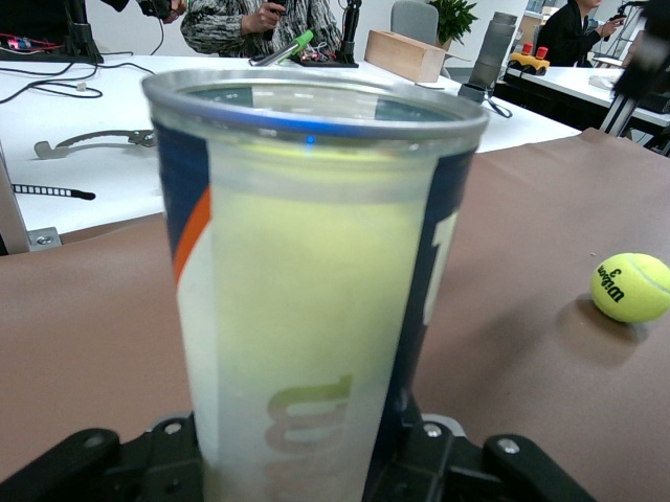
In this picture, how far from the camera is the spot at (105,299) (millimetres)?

302 millimetres

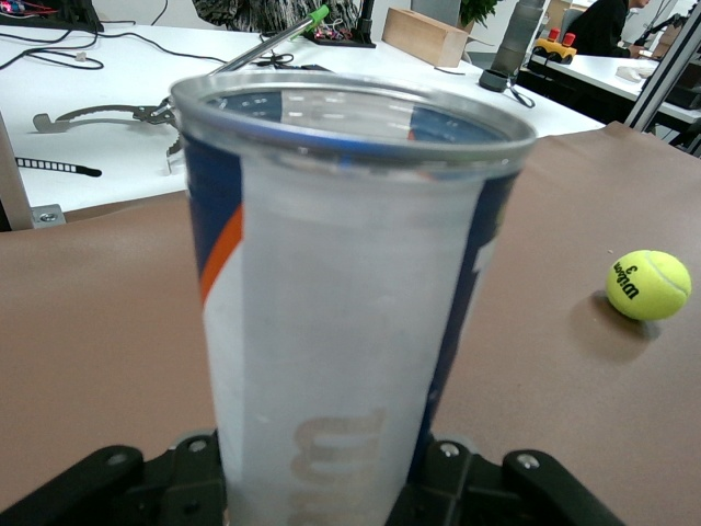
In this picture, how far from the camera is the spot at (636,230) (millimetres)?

573 millimetres

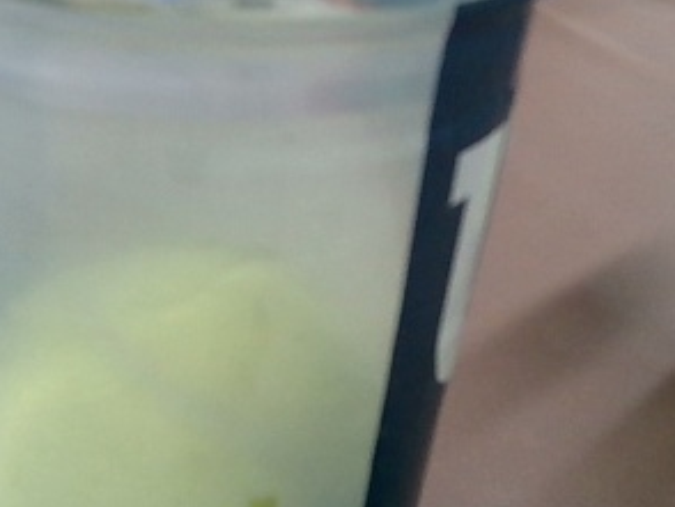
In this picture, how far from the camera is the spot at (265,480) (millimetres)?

92 millimetres

